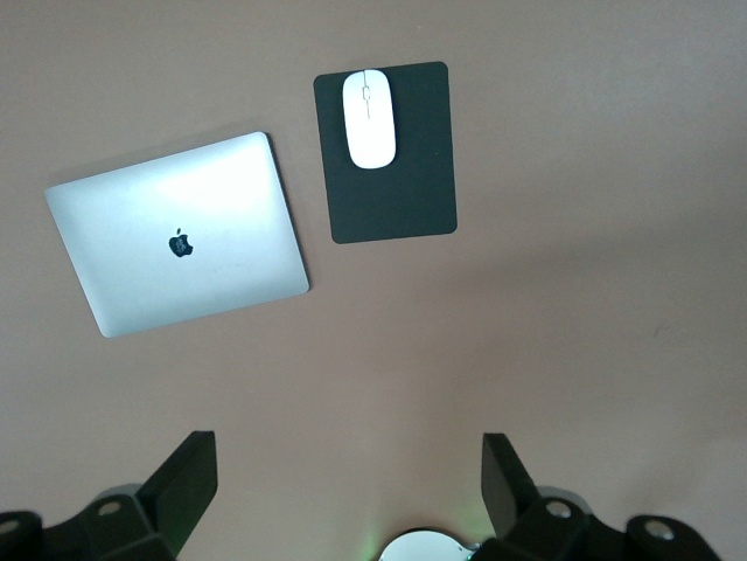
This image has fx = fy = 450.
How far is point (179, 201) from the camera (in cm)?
58.5
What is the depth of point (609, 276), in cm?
60.4
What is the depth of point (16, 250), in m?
0.613
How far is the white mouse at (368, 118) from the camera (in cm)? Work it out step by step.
True size ≈ 11.4 cm
Edge pixels: (364, 70), (374, 169)
Size in pixels = sqrt((374 - 364)^2 + (169 - 70)^2) = 100 px
Distance = focal length * true size / size in pixels = 450 * 11.4 / 100 = 51.3 cm
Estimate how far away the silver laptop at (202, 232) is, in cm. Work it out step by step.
True size ≈ 30.7 cm
Edge pixels: (74, 267), (287, 210)
Size in pixels = sqrt((287 - 74)^2 + (267 - 210)^2) = 220 px
Distance = focal length * true size / size in pixels = 450 * 30.7 / 220 = 62.8 cm
